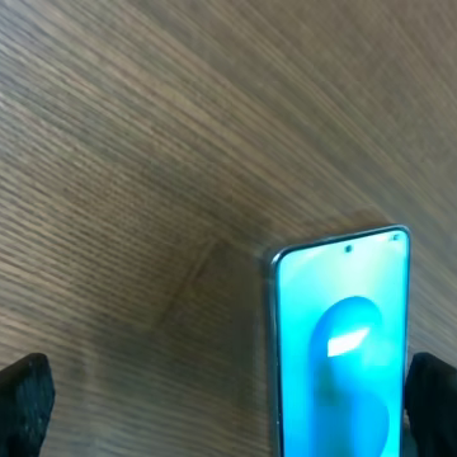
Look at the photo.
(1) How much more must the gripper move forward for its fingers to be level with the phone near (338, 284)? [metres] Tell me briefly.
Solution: 0.067 m ahead.
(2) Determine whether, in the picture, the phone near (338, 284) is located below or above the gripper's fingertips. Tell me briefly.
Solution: The phone near (338, 284) appears above the gripper's fingertips in the picture.
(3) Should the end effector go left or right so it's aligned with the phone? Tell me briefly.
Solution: Easy: right.
